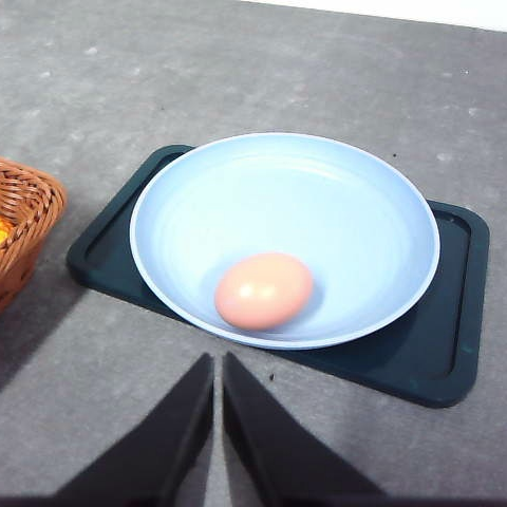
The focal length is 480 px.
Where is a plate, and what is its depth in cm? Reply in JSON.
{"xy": [311, 198], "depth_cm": 36.1}
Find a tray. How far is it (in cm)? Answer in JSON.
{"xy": [419, 359], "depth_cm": 27.3}
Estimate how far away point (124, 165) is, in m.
0.417
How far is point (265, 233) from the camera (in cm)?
34.3
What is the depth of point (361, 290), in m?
0.302
